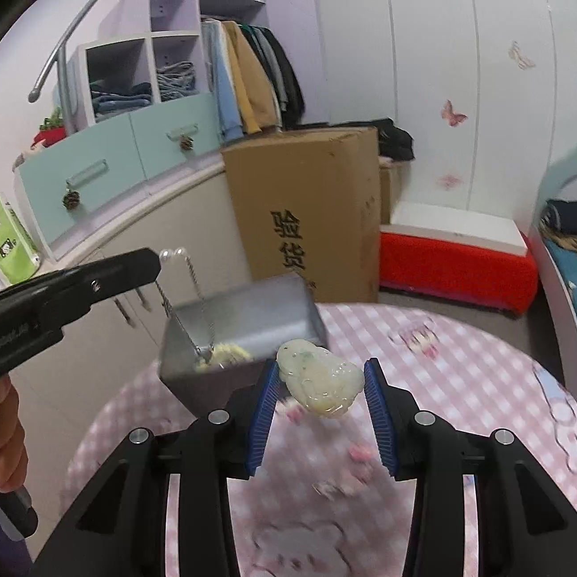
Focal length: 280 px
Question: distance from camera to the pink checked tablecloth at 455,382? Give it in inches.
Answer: Measured from the camera, the pink checked tablecloth at 455,382 is 9.1 in away.

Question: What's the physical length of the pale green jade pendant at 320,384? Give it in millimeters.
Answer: Along its longest axis, the pale green jade pendant at 320,384 measures 41 mm.

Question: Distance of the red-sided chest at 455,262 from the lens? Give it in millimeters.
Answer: From the lens, the red-sided chest at 455,262 is about 1087 mm away.

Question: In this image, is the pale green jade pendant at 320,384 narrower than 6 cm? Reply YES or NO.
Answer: YES

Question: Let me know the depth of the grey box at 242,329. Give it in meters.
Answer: The range from the camera to the grey box at 242,329 is 0.296 m.

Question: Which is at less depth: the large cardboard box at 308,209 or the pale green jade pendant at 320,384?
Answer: Of the two, the large cardboard box at 308,209 and the pale green jade pendant at 320,384, the one nearest the camera is the pale green jade pendant.

